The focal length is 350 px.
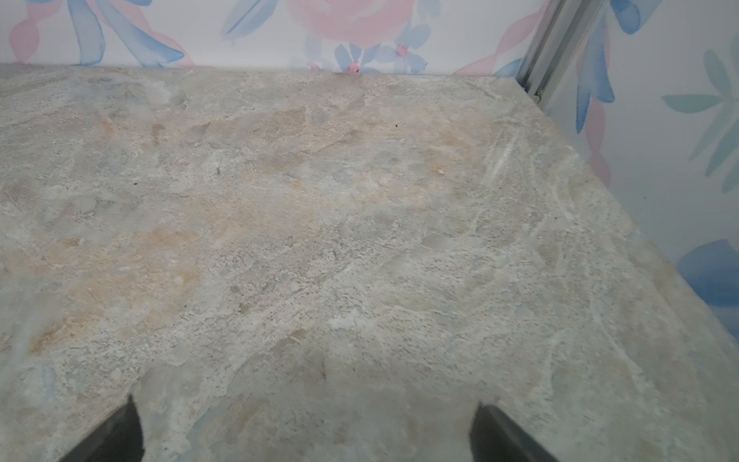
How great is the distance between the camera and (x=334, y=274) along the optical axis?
0.216 m

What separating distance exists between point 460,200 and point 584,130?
0.227 meters

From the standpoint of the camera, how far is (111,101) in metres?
0.290

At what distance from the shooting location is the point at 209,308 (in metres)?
0.186

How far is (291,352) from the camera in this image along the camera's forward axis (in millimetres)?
180

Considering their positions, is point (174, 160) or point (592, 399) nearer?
point (592, 399)

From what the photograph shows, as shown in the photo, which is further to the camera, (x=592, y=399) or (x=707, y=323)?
(x=707, y=323)

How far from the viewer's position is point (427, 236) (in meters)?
0.251

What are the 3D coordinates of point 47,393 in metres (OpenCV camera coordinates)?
(-0.152, 0.072, 0.143)

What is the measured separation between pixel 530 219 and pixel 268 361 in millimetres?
208

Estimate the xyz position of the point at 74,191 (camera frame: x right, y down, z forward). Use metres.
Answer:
(-0.212, -0.026, 0.219)

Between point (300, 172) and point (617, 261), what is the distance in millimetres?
225

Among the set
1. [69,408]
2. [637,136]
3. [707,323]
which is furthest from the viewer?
[637,136]

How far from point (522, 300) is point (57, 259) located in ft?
0.931

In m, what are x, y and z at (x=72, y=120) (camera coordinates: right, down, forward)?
(-0.261, -0.092, 0.267)

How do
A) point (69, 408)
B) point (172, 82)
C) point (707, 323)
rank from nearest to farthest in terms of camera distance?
point (69, 408)
point (707, 323)
point (172, 82)

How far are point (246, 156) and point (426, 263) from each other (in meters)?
0.160

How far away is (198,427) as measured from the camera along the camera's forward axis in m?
0.150

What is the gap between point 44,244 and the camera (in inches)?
7.46

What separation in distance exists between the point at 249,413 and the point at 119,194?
0.175 m

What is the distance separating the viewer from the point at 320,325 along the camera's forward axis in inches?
7.61

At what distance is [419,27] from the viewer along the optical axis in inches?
16.09

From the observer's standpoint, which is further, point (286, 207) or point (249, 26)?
point (249, 26)
